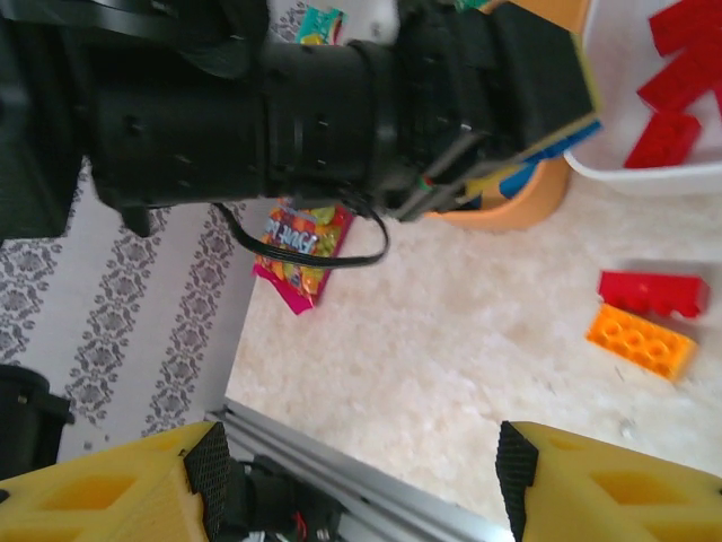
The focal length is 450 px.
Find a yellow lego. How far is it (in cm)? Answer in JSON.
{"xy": [648, 344], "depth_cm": 30.8}
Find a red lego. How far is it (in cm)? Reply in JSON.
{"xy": [635, 293], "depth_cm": 31.4}
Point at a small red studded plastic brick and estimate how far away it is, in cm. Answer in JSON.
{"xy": [678, 25], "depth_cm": 35.5}
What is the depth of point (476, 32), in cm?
15.0
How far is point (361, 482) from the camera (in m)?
0.505
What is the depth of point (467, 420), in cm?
41.9
